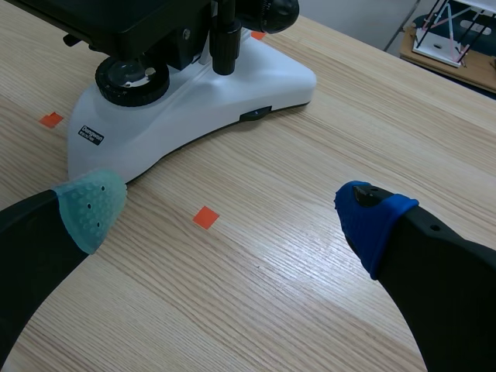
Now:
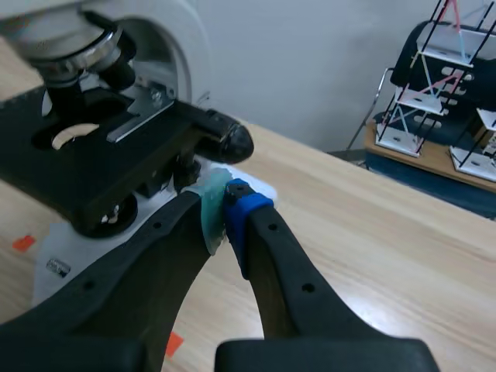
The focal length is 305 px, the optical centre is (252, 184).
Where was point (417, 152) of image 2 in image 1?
[458, 61]
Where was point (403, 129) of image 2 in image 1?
[447, 34]
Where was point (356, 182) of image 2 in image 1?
[399, 76]
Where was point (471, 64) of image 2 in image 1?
out of view
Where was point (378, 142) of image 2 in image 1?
[416, 48]
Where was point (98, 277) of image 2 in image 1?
on the gripper
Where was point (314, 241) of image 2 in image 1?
[351, 132]
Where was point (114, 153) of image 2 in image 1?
out of view
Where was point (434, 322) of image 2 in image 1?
[470, 214]
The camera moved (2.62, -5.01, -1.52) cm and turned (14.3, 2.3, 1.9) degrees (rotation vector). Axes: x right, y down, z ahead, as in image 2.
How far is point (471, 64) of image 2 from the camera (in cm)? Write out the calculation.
In image 1: out of view, so can't triangulate
Depth by eye: about 92.0 cm
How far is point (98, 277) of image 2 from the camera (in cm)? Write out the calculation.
In image 1: it moves with the camera, so can't triangulate
Depth by eye: about 6.7 cm
